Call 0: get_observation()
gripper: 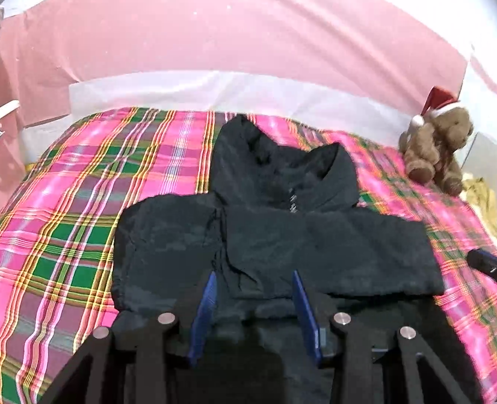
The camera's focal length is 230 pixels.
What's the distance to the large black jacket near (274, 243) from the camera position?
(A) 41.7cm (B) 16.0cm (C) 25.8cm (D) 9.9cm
C
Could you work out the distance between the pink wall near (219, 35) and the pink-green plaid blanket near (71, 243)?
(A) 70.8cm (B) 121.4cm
A
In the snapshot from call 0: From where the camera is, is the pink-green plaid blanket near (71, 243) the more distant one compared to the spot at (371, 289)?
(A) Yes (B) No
A
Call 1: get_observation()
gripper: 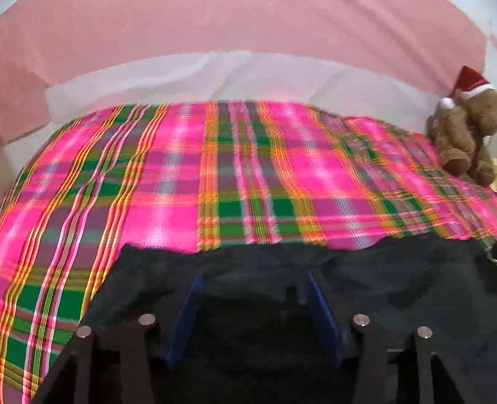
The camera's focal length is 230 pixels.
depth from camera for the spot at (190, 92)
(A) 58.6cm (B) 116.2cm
A
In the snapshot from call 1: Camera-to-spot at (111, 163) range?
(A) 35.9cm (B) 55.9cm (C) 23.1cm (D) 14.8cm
A
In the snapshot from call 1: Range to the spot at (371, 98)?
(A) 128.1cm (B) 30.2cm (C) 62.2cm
C
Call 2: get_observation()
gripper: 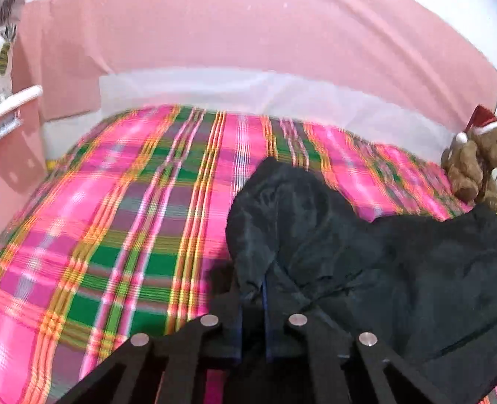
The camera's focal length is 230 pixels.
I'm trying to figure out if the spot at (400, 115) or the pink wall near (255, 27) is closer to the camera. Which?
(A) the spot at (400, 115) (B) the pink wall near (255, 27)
B
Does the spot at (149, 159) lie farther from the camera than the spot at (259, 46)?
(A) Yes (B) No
B
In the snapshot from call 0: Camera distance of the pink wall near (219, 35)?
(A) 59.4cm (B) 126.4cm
A
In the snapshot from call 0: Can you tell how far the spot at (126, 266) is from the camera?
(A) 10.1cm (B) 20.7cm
B
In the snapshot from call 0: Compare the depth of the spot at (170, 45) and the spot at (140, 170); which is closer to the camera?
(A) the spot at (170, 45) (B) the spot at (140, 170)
B
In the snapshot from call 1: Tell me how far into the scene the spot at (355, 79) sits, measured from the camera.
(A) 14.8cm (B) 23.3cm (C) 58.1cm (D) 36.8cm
C
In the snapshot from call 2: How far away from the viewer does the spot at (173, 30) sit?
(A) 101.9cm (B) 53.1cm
B
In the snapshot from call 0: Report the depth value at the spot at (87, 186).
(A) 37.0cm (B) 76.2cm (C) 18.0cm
A
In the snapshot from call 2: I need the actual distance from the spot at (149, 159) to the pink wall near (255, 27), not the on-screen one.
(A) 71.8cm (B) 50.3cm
B
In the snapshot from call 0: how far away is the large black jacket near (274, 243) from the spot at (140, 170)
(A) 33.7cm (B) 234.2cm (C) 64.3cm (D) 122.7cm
A
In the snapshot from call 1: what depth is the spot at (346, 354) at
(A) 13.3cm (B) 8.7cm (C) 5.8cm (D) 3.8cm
C
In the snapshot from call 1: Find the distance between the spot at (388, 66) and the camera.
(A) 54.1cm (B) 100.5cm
A
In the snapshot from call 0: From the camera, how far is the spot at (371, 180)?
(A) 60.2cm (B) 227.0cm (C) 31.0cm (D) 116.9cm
A
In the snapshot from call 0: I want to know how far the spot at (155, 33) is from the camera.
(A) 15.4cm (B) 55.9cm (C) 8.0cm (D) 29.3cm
B
